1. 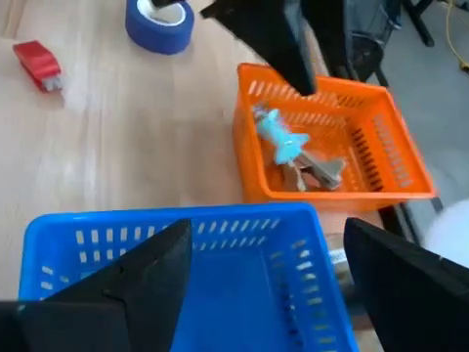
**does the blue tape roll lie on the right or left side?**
left

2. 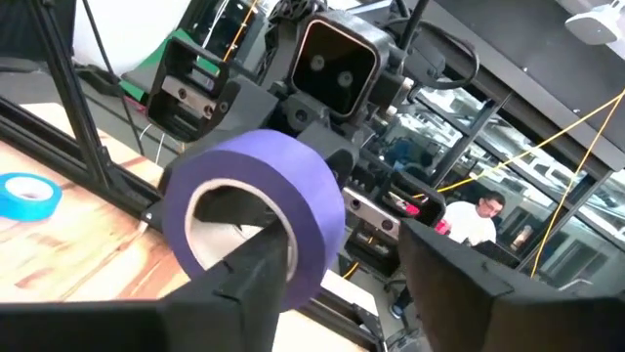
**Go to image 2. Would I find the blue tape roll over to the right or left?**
left

